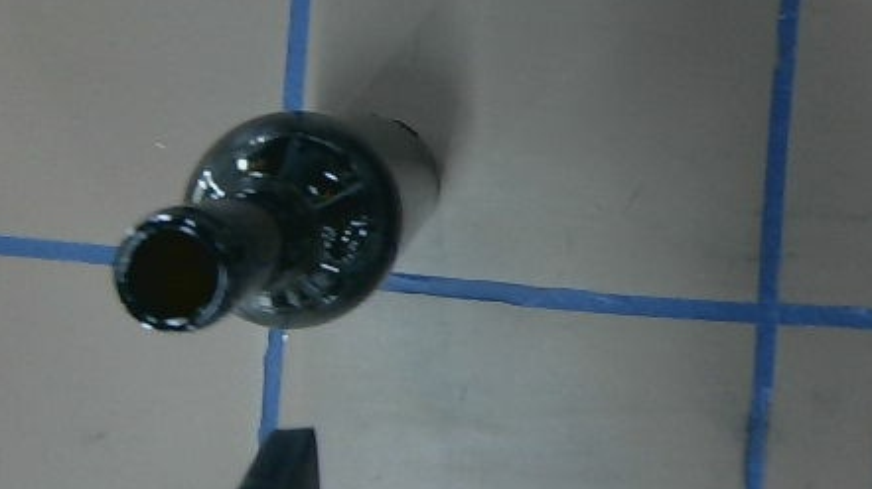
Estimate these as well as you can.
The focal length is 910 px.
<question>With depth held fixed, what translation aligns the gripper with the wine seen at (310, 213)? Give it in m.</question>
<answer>Left: 0.076 m, up: 0.017 m</answer>
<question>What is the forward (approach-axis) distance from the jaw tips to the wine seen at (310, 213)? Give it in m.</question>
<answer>0.118 m</answer>
